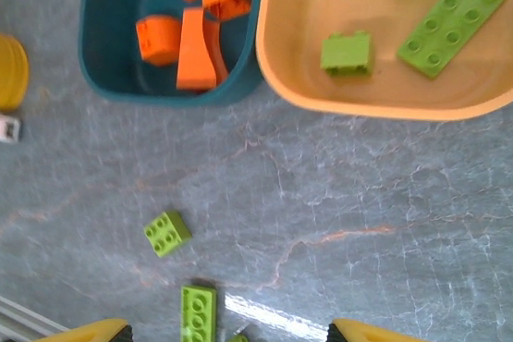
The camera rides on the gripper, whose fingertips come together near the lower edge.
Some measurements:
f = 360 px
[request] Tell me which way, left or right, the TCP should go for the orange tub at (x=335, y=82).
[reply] right
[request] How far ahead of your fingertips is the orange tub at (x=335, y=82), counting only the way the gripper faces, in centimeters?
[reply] 22 cm
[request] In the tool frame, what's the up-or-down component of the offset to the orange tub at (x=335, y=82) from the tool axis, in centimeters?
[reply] 3 cm up
